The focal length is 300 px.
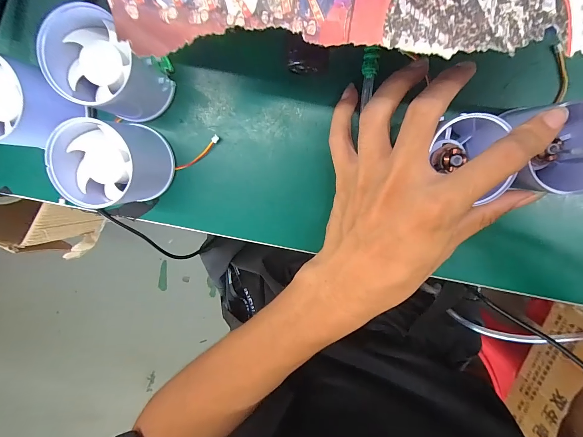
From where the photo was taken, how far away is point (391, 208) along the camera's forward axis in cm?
16.6

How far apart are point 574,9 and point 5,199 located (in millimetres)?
392

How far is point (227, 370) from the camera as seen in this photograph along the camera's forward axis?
0.231 m

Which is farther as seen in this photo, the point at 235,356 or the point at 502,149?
the point at 235,356

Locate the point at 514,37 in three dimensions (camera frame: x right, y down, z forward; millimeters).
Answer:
(82, -67, 109)

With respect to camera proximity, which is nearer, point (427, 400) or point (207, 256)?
point (427, 400)

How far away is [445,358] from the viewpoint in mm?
347

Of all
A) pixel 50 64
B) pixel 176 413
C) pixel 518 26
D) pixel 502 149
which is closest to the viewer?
pixel 518 26

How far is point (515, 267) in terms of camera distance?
0.761 feet

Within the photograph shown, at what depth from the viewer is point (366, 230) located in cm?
17.9

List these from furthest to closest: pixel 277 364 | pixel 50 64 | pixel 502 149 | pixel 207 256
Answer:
1. pixel 207 256
2. pixel 277 364
3. pixel 50 64
4. pixel 502 149

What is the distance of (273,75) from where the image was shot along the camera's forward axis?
8.11 inches

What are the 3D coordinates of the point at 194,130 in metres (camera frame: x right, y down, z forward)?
(-0.071, -0.065, 0.219)

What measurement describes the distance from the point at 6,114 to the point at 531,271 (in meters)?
0.385

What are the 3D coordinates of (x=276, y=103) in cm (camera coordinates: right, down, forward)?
(-1.1, -8.2, 21.2)

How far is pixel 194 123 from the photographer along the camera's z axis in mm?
218

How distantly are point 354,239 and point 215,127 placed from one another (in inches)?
5.02

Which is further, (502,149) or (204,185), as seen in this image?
(204,185)

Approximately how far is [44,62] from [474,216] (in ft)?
0.843

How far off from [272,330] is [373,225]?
0.356ft

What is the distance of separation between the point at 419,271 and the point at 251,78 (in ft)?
0.552

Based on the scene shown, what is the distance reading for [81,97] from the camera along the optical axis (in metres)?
0.180

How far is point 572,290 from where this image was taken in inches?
9.19
